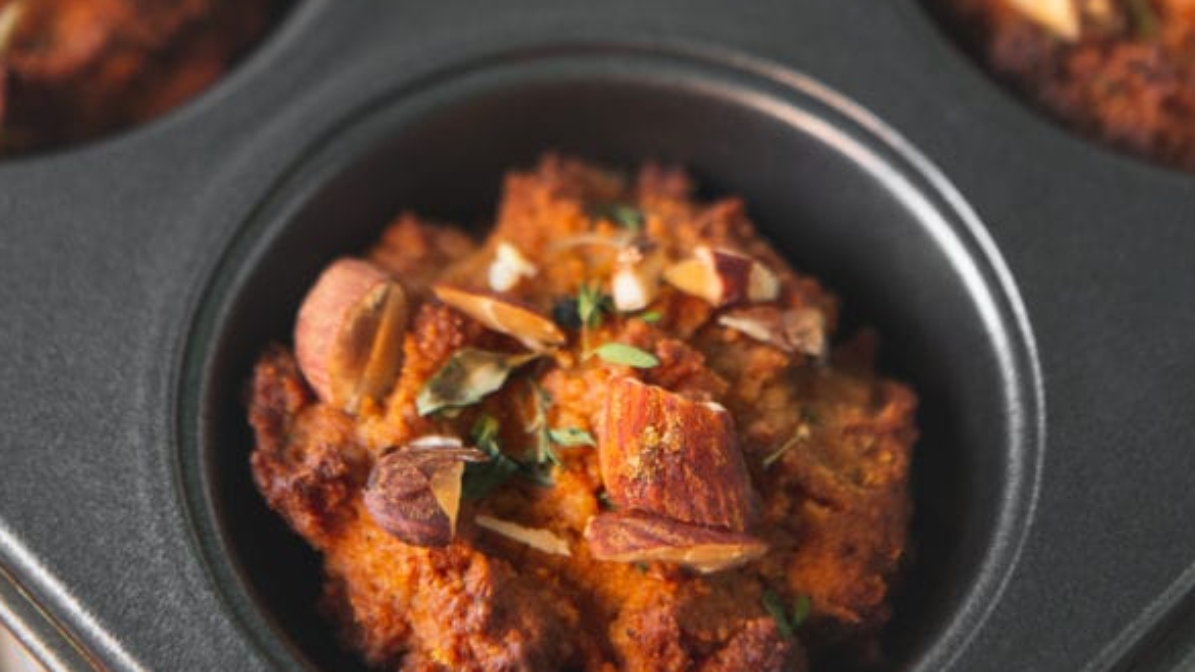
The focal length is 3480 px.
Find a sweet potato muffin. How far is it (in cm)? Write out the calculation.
Position in the image: (589, 464)
Endpoints: (256, 382), (903, 532)
Size in the image = √((903 − 256)² + (532 − 382)²) = 664 px
True size ≈ 5.6 cm
Distance = focal length × true size / size in the image = 3480 × 5.6 / 664 = 29.3 cm
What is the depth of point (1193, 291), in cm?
30.2
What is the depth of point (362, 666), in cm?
29.4
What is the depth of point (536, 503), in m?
0.29
